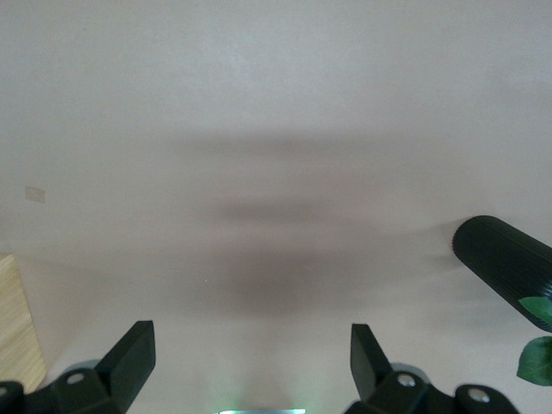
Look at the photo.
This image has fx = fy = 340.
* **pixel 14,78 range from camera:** 18in
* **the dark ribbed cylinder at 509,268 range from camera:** 18in
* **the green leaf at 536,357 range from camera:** 14in
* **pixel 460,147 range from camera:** 21in
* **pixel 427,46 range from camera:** 19in
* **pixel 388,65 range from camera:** 19in
